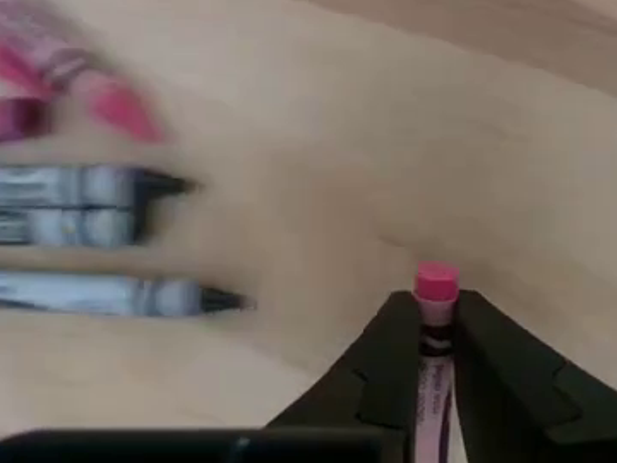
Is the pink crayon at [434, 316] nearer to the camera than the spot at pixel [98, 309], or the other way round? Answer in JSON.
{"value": "pink crayon at [434, 316]"}
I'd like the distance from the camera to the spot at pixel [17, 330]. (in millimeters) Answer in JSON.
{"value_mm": 140}
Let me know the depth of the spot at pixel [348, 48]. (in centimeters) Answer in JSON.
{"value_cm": 11.1}
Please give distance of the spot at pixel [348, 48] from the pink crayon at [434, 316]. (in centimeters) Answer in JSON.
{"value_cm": 5.5}
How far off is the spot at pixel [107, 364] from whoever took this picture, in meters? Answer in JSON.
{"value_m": 0.136}
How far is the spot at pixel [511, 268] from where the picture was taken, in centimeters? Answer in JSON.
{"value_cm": 11.0}
